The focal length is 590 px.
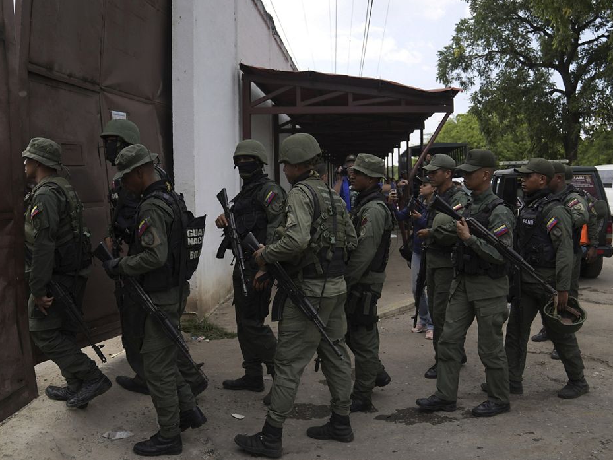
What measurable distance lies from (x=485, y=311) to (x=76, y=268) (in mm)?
2773

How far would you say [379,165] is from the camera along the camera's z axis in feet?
13.9

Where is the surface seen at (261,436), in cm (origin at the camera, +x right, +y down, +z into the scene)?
(-26, 122, 349)

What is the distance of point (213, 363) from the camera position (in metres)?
5.19

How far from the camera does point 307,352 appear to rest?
3.59 metres

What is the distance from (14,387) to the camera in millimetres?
3728

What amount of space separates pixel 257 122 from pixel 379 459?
24.7ft

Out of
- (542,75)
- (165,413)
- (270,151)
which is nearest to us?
(165,413)

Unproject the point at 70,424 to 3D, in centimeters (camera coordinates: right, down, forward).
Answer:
(-150, 123, 377)

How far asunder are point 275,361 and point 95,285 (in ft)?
6.53

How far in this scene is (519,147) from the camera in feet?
111

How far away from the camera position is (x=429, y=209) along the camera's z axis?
4.60 metres

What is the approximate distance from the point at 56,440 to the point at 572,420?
3357 mm

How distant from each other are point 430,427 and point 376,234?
1.35 meters

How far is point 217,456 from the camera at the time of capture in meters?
3.50

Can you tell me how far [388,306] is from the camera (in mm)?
7457

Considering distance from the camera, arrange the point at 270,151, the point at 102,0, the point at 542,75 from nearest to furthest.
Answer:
the point at 102,0 < the point at 270,151 < the point at 542,75

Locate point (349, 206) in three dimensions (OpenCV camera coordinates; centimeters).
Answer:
(62, -33, 852)

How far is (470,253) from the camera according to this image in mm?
4093

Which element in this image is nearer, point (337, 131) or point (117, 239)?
point (117, 239)

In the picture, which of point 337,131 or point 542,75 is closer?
point 337,131

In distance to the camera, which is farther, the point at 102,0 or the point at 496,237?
the point at 102,0

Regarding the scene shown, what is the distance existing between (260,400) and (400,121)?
847 centimetres
